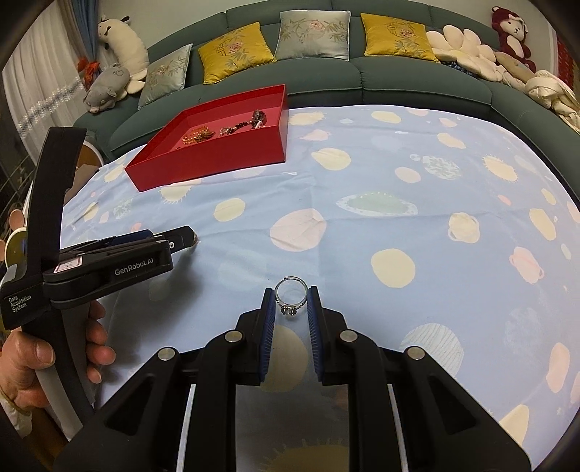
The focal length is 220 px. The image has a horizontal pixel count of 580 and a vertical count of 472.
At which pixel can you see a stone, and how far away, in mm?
(289, 310), 141 mm

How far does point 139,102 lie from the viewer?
1.07 m

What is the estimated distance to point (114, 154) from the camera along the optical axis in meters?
0.99

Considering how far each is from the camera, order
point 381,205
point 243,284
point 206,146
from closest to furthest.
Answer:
point 243,284 < point 381,205 < point 206,146

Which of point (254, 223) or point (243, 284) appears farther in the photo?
point (254, 223)

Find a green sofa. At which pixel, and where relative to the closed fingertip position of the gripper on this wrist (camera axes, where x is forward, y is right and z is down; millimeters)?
(392, 73), offset (537, 417, -703)

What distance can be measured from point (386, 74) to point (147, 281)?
1.01 metres

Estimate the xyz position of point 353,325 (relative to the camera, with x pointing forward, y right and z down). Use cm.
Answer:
(13.1, 4.1, 5.8)

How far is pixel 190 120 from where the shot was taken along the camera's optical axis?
0.43 meters

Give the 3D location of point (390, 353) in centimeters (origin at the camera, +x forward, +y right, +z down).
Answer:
(7.1, 3.9, 4.5)

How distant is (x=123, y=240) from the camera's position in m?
0.17

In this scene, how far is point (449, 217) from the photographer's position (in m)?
0.17

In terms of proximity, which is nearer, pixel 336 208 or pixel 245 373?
pixel 245 373

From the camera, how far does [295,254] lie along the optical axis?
0.570 ft

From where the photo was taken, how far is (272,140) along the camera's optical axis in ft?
0.79

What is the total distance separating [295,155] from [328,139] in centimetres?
5.8

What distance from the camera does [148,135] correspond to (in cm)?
90.1

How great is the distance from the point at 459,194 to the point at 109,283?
299mm

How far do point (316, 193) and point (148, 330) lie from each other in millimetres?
200
